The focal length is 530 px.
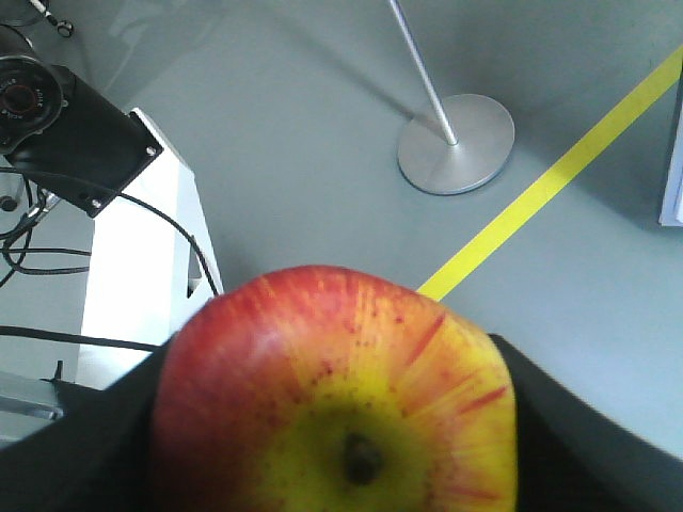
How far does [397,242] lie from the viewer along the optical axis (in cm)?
123.5

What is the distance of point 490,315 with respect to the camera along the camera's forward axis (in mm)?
1070

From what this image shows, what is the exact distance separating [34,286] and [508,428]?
1870 millimetres

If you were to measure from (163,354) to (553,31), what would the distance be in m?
1.499

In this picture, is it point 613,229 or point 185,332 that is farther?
point 613,229

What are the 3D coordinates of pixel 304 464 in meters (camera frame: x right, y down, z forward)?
(-0.006, 0.036, 0.084)

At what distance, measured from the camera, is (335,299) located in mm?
94

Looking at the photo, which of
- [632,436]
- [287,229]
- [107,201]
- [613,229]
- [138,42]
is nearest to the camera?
[632,436]

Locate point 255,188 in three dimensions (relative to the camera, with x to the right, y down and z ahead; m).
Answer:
(-0.240, -0.138, 1.510)

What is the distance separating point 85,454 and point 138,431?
1.2 centimetres

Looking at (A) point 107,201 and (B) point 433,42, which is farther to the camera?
(B) point 433,42

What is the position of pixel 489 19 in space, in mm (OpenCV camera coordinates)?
(415, -601, 1473)

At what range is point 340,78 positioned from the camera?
159.7 centimetres

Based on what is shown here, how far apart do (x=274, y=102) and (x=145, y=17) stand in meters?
1.023

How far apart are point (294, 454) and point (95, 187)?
504mm

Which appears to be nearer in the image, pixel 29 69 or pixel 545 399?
pixel 545 399

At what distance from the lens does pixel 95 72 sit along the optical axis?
220.8 cm

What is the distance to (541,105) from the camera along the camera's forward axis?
1.270 m

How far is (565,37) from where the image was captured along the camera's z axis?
1.342m

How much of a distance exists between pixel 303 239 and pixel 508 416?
4.151 feet

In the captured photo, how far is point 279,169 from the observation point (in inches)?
59.46

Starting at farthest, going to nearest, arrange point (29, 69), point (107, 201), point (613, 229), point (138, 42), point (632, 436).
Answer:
1. point (138, 42)
2. point (613, 229)
3. point (107, 201)
4. point (29, 69)
5. point (632, 436)

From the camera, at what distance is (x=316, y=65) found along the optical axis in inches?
65.92
